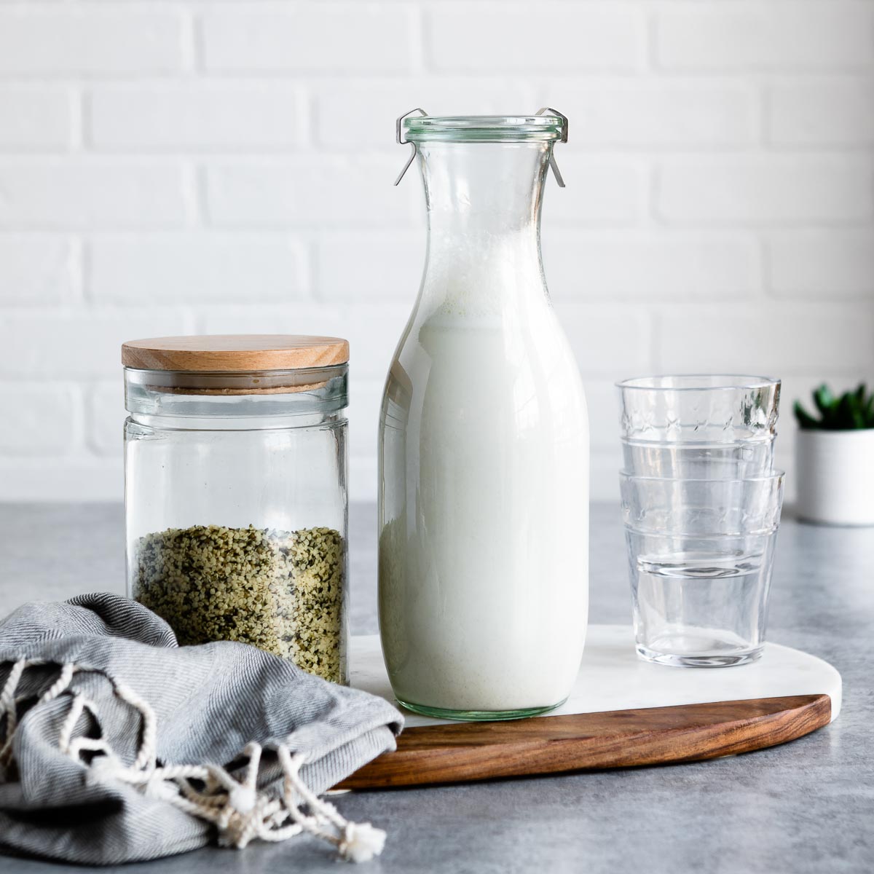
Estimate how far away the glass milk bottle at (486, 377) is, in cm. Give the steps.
Edge pixels: (482, 116), (482, 718)
Real size ≈ 24.0 cm
Apparent size = 718 − 116 = 602 px
Focal length ≈ 2240 px
Distance = focal length × real size / apparent size = 2240 × 24.0 / 602 = 89.3 cm
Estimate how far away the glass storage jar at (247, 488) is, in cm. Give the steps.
Edge pixels: (308, 335), (308, 673)
Real size ≈ 13.8 cm
Apparent size = 673 − 335 = 338 px
Distance = focal length × real size / apparent size = 2240 × 13.8 / 338 = 91.5 cm
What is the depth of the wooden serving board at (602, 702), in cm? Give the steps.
Edge pixels: (354, 686), (833, 667)
Real size ≈ 19.5 cm
Apparent size = √((833 − 354)² + (686 − 667)²) = 479 px
Distance = focal length × real size / apparent size = 2240 × 19.5 / 479 = 91.2 cm
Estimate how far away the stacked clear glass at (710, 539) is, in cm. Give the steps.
Edge pixels: (697, 374), (703, 668)
Real size ≈ 12.9 cm
Apparent size = √((703 − 697)² + (668 − 374)²) = 294 px
Distance = focal length × real size / apparent size = 2240 × 12.9 / 294 = 98.3 cm
